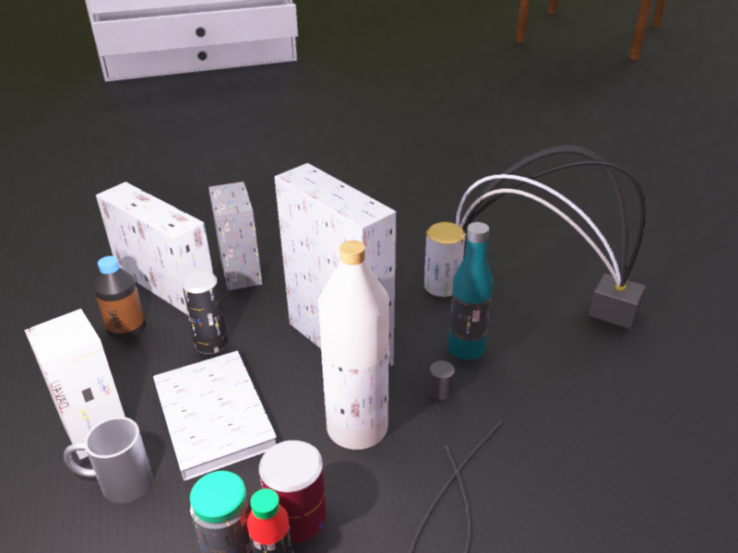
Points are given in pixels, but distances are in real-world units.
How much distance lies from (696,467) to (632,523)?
14.0 cm

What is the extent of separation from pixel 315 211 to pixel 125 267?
19.45 inches

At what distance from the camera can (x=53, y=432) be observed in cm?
99.2

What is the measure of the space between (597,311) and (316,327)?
18.77 inches

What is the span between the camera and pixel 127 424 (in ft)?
2.935

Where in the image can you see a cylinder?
[441, 380]

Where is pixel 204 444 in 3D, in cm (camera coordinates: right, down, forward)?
(-22.5, 23.0, 94.3)

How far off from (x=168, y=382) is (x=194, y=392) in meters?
0.048

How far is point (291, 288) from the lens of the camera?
3.667 feet

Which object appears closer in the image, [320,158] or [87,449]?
[87,449]

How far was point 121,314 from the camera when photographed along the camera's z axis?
3.675ft

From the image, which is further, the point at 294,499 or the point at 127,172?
the point at 127,172

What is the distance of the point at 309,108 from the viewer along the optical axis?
191.8cm

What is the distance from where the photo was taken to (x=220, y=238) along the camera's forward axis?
46.77 inches

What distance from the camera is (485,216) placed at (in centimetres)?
145.4

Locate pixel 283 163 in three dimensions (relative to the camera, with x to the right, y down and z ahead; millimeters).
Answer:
(-204, -271, 1654)

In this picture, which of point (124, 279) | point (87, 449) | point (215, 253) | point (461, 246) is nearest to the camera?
point (87, 449)

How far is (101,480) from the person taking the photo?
0.875m
